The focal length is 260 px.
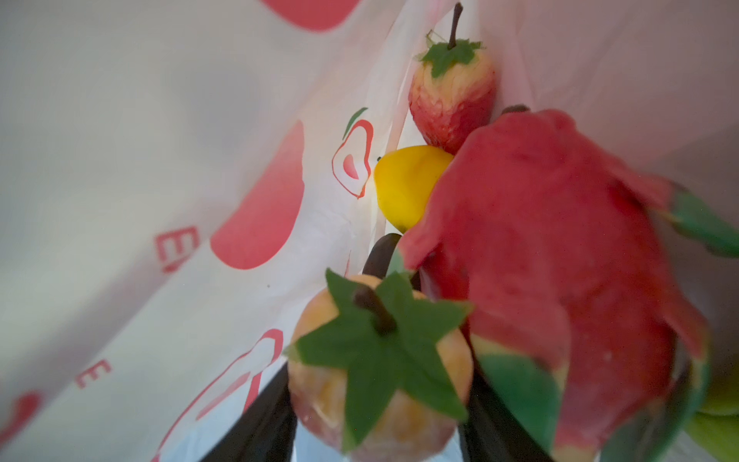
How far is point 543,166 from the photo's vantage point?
0.08m

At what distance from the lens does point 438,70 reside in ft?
0.51

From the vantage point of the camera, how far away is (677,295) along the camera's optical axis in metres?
0.07

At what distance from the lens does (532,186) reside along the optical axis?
81 mm

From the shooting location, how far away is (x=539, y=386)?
0.07 metres

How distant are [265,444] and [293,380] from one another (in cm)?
1.5

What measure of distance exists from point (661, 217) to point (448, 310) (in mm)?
63

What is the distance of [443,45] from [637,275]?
0.501 ft

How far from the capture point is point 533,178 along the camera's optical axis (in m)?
0.08

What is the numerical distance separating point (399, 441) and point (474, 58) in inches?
6.77

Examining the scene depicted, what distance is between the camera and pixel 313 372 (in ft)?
0.23

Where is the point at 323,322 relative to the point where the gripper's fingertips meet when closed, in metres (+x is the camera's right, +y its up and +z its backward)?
(-0.014, 0.024, 0.018)

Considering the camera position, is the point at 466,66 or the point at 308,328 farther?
the point at 466,66

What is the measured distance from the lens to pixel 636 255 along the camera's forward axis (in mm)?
71

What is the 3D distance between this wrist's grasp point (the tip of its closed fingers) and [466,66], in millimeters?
156

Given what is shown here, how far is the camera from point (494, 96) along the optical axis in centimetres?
16.0

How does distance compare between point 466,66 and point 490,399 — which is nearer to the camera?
point 490,399

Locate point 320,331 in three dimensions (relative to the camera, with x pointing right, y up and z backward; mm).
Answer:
(-16, -28, -74)

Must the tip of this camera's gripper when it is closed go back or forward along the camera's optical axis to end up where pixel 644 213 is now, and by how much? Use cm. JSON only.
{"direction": "back", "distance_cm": 2.1}

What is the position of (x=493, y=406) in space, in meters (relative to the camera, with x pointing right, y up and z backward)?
(0.032, -0.047, -0.072)

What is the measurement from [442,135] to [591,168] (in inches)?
4.01

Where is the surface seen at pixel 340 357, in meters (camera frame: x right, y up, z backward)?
(-0.010, -0.034, -0.070)

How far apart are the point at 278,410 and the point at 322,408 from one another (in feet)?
0.05
